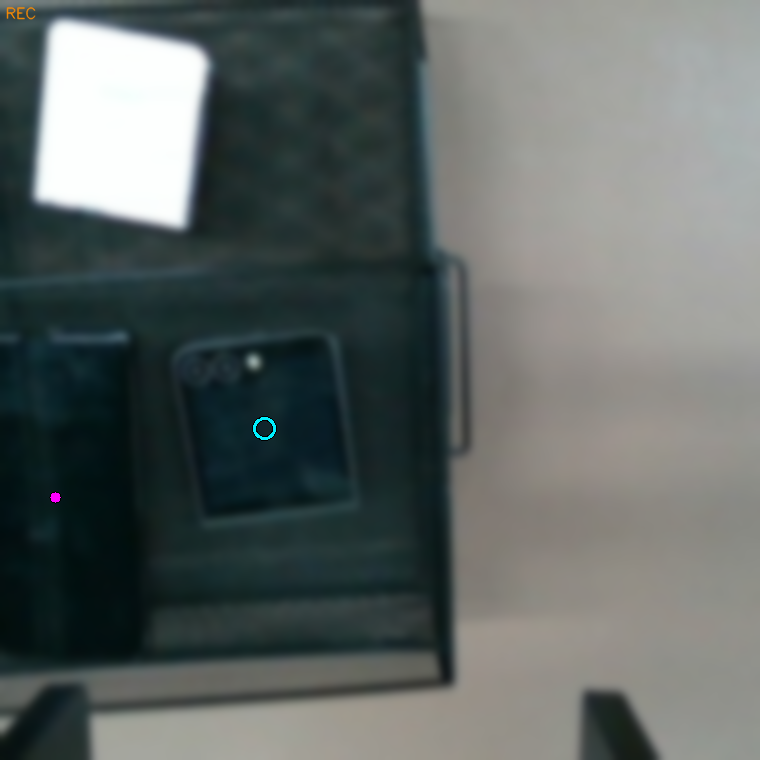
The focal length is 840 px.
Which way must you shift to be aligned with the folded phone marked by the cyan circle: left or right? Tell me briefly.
Left.
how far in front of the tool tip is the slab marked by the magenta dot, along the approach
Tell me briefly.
Around 0.278 meters forward.
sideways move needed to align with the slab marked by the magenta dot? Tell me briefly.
0.168 meters left, more or less.
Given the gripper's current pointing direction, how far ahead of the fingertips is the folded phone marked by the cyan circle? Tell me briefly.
About 0.338 meters along the axis.
